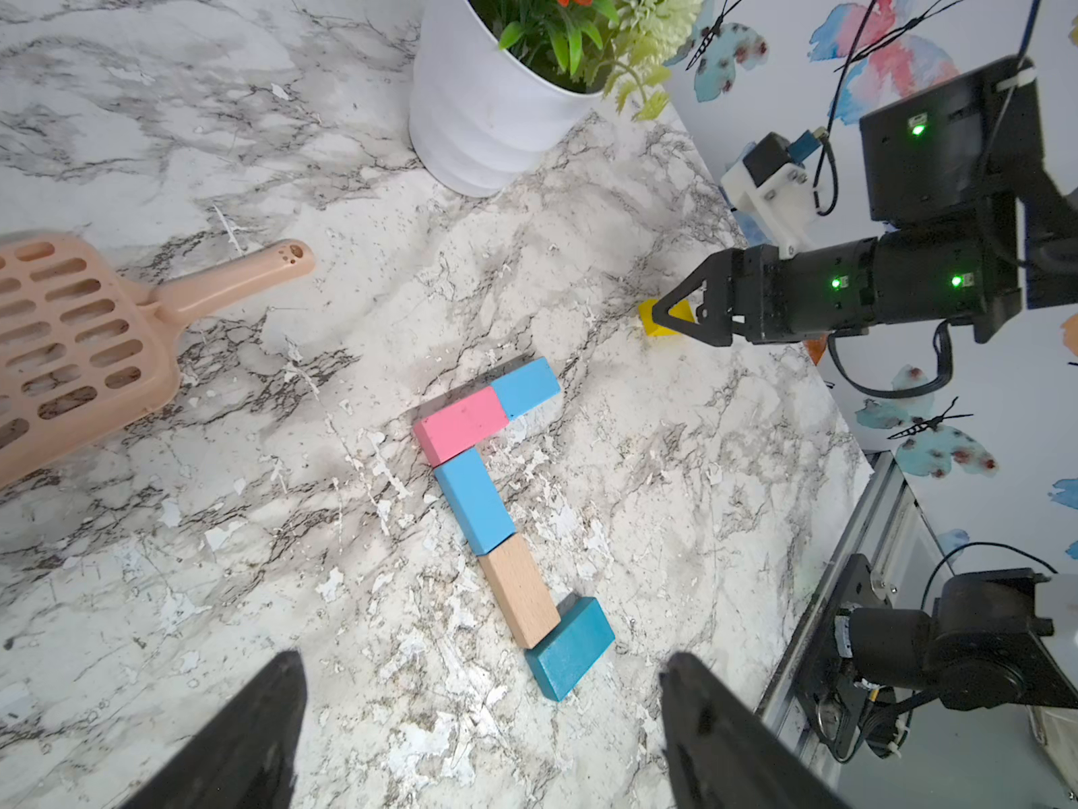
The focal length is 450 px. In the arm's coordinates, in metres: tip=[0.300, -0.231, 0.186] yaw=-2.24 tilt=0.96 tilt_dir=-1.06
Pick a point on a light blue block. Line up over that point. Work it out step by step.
Light blue block: pixel (526, 385)
Spot straight below the gripper: (322, 633)
Error right in the image ≈ 0.120 m
Error up in the image ≈ 0.151 m
Image right, in the arm's axes = (cos(yaw), sin(yaw)) = (cos(-2.24), sin(-2.24)) = (-0.620, -0.784)
Image up, in the arm's axes = (-sin(yaw), cos(yaw)) = (0.784, -0.620)
Move = error right × image right + error up × image up = 0.120 × (-0.620, -0.784) + 0.151 × (0.784, -0.620) = (0.044, -0.188) m
Target = tip + move = (0.300, -0.231) + (0.044, -0.188) = (0.344, -0.419) m
Distance to move = √(0.044² + (-0.188)²) = 0.193 m
Already lined up (within 0.02 m)? 0.193 ≥ 0.02, so no
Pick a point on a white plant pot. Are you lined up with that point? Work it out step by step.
White plant pot: pixel (490, 113)
Spot straight below the gripper: (322, 633)
Error right in the image ≈ 0.051 m
Error up in the image ≈ 0.287 m
Image right, in the arm's axes = (cos(yaw), sin(yaw)) = (cos(-2.24), sin(-2.24)) = (-0.620, -0.784)
Image up, in the arm's axes = (-sin(yaw), cos(yaw)) = (0.784, -0.620)
Move = error right × image right + error up × image up = 0.051 × (-0.620, -0.784) + 0.287 × (0.784, -0.620) = (0.193, -0.218) m
Target = tip + move = (0.300, -0.231) + (0.193, -0.218) = (0.493, -0.449) m
Distance to move = √(0.193² + (-0.218)²) = 0.291 m
Lined up (within 0.02 m)? 0.291 ≥ 0.02, so no
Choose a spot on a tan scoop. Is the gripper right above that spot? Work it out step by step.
Tan scoop: pixel (14, 352)
Spot straight below the gripper: (322, 633)
Error right in the image ≈ -0.144 m
Error up in the image ≈ 0.105 m
Image right, in the arm's axes = (cos(yaw), sin(yaw)) = (cos(-2.24), sin(-2.24)) = (-0.620, -0.784)
Image up, in the arm's axes = (-sin(yaw), cos(yaw)) = (0.784, -0.620)
Move = error right × image right + error up × image up = -0.144 × (-0.620, -0.784) + 0.105 × (0.784, -0.620) = (0.172, 0.048) m
Target = tip + move = (0.300, -0.231) + (0.172, 0.048) = (0.472, -0.183) m
Distance to move = √(0.172² + 0.048²) = 0.179 m
Lined up (within 0.02 m)? 0.179 ≥ 0.02, so no
